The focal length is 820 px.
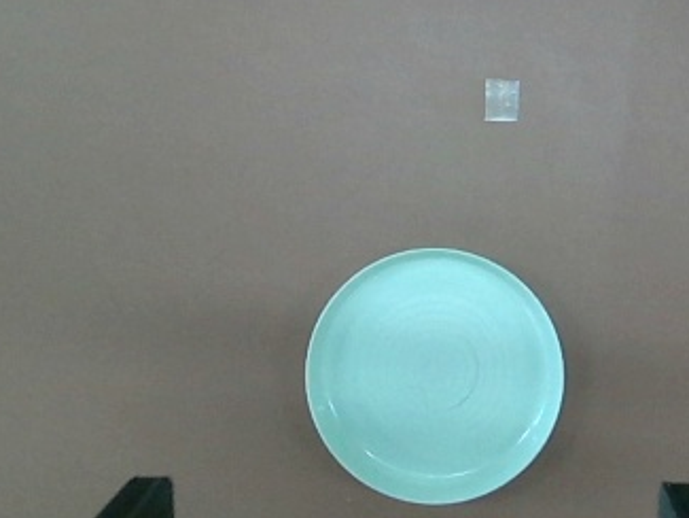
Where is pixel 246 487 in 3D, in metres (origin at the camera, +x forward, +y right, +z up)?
(0.640, -0.069, -0.167)

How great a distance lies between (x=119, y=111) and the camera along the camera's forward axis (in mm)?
625

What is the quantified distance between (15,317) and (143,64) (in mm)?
209

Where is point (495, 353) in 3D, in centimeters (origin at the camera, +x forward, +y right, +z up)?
(59.9, 11.1, -6.9)

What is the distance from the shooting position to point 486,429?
1.987 feet

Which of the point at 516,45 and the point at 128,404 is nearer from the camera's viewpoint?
the point at 516,45

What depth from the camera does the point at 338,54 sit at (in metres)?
0.595

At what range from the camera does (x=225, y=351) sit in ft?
2.074

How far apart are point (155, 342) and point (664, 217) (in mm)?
385

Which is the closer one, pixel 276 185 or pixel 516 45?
pixel 516 45

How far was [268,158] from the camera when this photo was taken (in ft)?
2.007

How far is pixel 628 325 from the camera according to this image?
583 millimetres

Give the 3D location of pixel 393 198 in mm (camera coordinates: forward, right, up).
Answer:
(601, 37, 44)

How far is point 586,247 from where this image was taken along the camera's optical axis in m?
0.582

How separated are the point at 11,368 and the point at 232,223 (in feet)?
0.647

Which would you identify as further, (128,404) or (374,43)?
(128,404)

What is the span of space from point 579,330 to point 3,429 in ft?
1.423

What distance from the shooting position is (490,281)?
593 mm

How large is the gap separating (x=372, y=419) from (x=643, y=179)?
265 mm

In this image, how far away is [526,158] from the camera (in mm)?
582

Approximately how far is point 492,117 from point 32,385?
393 mm
